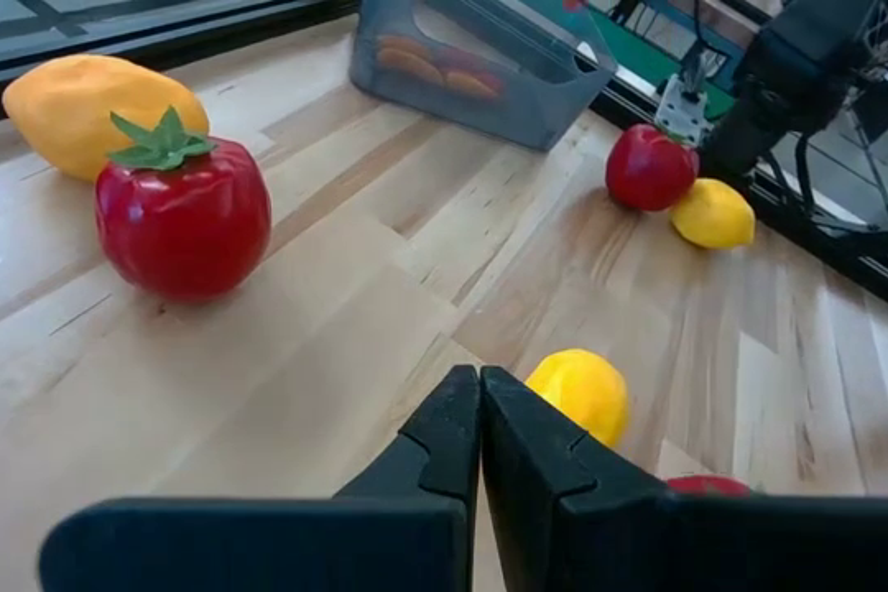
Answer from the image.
> Sliding the red fruit at pixel (652, 165) straight sideways out of the frame, which way is the longer trip, left or right?
A. right B. left
B.
> Counting items across the picture from one side, which side, right or left, should you count from for the yellow fruit at pixel (60, 101) to be counted after the red fruit at pixel (652, 165)?
A. left B. right
B.
> Considering only the red fruit at pixel (652, 165) and the yellow fruit at pixel (60, 101), is the red fruit at pixel (652, 165) in the foreground or the background?
A. the foreground B. the background
B.
